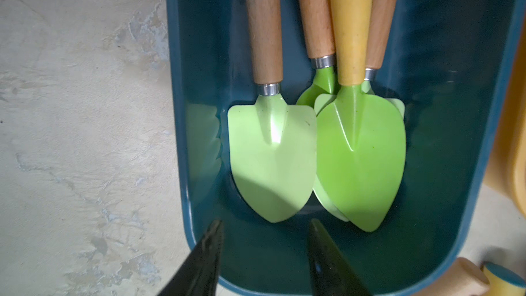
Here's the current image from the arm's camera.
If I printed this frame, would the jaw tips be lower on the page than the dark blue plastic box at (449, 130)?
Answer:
Yes
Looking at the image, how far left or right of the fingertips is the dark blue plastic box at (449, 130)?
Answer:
Right: 11 centimetres
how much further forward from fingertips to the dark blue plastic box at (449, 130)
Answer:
4 centimetres
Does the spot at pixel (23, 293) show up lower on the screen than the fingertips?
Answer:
Yes
